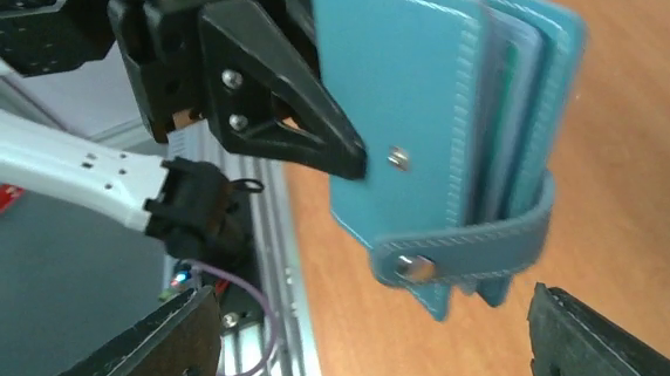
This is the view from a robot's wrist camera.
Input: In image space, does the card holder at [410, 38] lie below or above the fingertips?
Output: Above
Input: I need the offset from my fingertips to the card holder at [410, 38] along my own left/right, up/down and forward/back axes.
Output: Right by 0.008 m, then up by 0.048 m, then forward by 0.039 m
